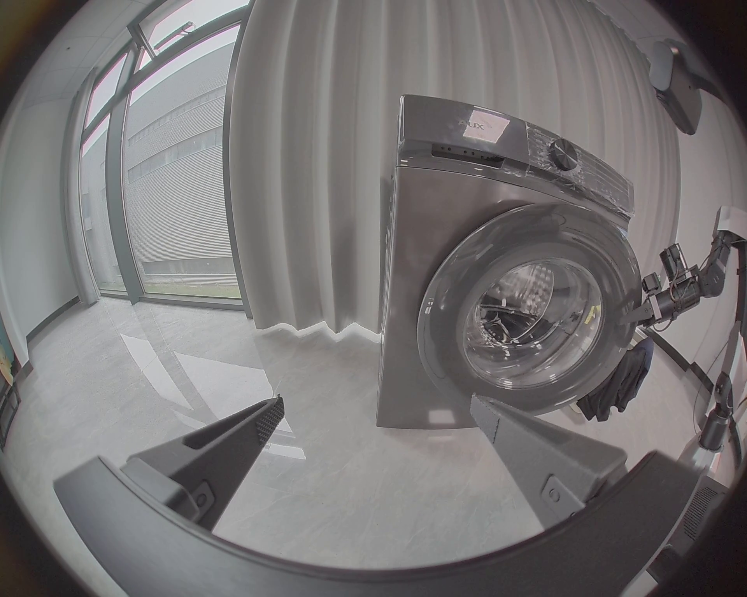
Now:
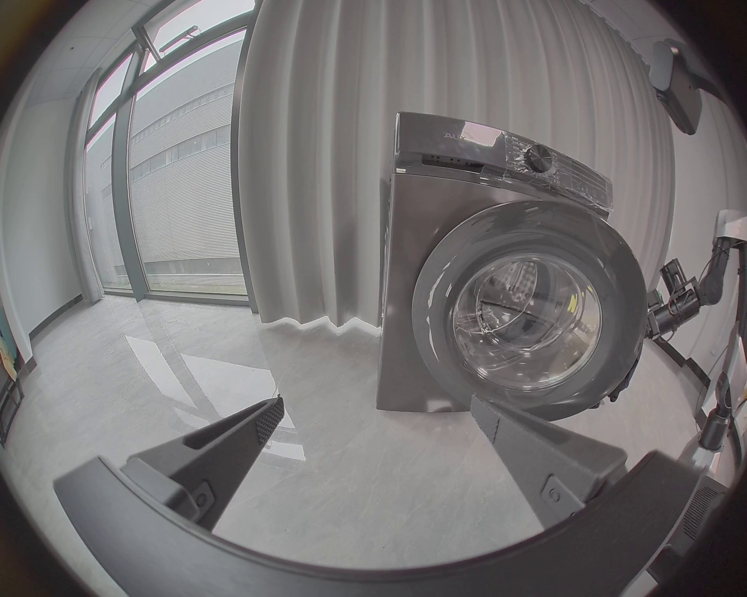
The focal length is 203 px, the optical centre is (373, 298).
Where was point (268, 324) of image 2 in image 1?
[263, 330]
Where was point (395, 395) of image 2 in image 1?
[397, 409]
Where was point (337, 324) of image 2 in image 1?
[336, 330]
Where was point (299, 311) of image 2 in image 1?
[295, 316]
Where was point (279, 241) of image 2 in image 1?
[273, 244]
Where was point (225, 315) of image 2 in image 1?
[219, 319]
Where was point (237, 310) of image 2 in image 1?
[231, 315]
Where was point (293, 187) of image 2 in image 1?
[287, 186]
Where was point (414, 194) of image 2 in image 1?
[422, 192]
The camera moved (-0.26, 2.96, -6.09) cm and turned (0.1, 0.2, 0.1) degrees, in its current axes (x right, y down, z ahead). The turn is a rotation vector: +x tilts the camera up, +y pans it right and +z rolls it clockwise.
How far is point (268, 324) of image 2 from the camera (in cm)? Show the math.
In image 1: (263, 330)
Lens distortion: too large to triangulate
Depth by eye ≈ 110.4 cm
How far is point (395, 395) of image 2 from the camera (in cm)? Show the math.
In image 1: (397, 409)
Lens distortion: too large to triangulate
Depth by eye ≈ 60.2 cm
